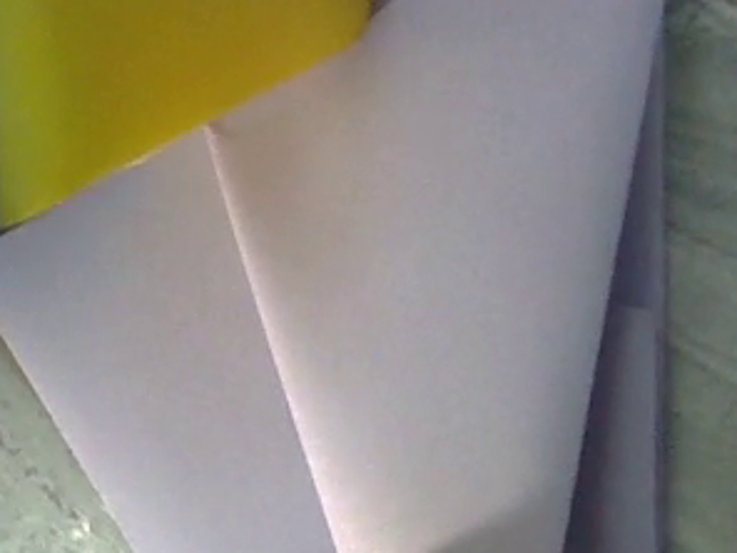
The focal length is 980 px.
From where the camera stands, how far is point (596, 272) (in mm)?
78

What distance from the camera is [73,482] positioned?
12.6 centimetres

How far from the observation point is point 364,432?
3.68 inches

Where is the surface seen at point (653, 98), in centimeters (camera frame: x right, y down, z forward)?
(2.0, -1.3, 7.4)

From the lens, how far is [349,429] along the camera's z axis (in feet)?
0.311

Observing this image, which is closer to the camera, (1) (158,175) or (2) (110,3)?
(2) (110,3)

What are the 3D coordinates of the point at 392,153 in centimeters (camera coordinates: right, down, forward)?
(0.2, -1.1, 8.7)

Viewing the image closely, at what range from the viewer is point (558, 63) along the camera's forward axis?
77mm

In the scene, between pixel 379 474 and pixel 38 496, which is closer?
pixel 379 474

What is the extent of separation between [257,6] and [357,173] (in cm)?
2.1

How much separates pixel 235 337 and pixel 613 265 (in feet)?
0.139

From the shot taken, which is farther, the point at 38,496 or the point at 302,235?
the point at 38,496

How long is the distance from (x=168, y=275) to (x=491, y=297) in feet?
0.136

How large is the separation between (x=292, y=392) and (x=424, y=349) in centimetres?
1.8

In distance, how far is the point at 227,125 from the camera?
9.8 cm

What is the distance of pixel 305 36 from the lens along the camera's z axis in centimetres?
7.7

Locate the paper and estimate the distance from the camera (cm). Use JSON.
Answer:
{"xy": [451, 305], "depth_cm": 8.5}

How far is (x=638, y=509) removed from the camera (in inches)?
3.12
